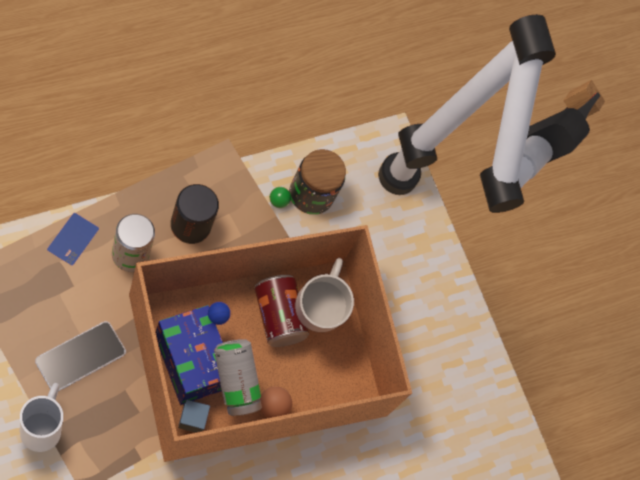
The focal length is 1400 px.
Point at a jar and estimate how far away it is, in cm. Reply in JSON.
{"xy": [317, 181], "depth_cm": 244.9}
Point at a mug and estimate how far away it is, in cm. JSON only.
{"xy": [325, 301], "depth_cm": 241.0}
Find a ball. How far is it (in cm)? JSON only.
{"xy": [275, 402], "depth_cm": 235.8}
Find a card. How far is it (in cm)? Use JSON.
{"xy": [73, 239], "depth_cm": 244.5}
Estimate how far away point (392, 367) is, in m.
2.356
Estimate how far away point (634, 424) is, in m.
3.570
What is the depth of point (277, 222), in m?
2.535
